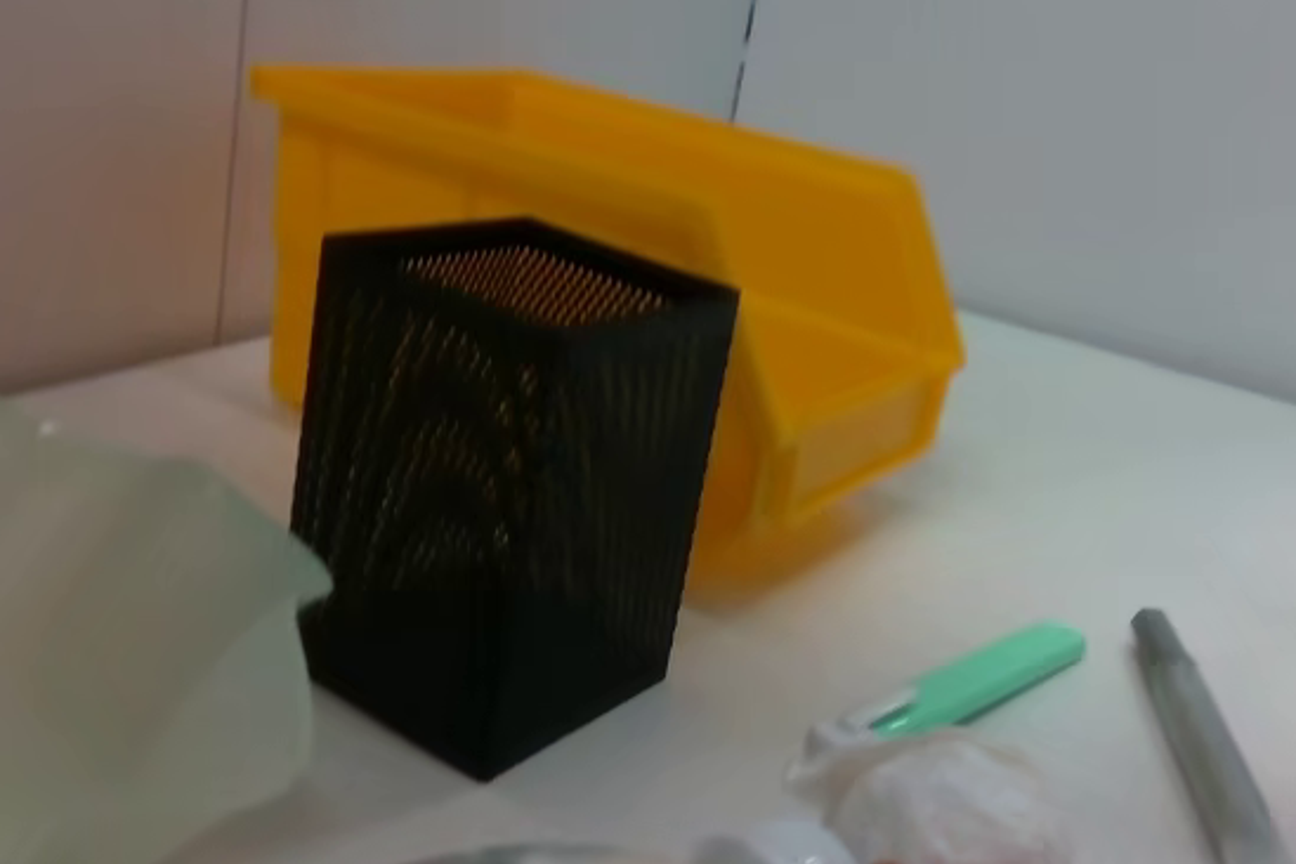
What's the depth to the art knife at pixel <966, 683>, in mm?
Approx. 385 mm.

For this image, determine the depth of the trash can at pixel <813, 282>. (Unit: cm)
Approx. 52.0 cm.

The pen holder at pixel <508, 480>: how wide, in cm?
Approx. 9.6 cm.

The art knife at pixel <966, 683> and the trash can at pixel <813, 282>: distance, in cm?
Approx. 17.8 cm.

